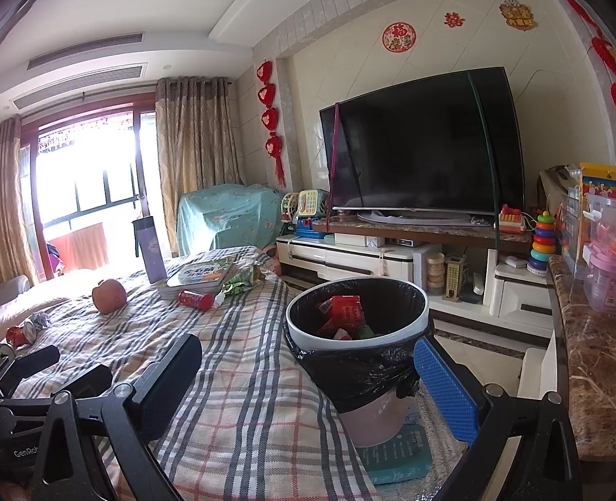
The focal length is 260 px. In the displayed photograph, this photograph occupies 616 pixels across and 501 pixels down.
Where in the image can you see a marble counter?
(591, 358)

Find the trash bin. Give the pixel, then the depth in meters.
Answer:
[356, 342], 0.252 meters

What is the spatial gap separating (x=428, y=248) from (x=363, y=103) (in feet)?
2.995

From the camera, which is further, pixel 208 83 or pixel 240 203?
pixel 208 83

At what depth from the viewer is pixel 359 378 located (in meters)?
0.248

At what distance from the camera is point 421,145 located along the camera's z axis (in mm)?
1137

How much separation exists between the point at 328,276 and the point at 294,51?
1.971 meters

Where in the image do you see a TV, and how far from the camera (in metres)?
(420, 147), 1.146 metres

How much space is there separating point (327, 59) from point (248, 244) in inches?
63.56

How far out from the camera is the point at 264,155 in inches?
100.10

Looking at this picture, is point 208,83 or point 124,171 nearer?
point 208,83

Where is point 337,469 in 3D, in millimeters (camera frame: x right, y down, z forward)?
(24, 172, 146)

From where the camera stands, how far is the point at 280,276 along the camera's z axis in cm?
201.8

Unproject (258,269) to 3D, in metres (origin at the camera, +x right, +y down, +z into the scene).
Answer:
(-0.107, 0.041, 0.541)

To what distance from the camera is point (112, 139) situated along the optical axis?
8.307ft

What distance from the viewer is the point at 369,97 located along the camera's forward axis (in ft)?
4.141

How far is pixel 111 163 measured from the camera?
2872mm

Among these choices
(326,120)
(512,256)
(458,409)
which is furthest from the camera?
(326,120)

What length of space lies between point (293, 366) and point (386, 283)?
0.731ft

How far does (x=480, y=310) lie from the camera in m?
0.906
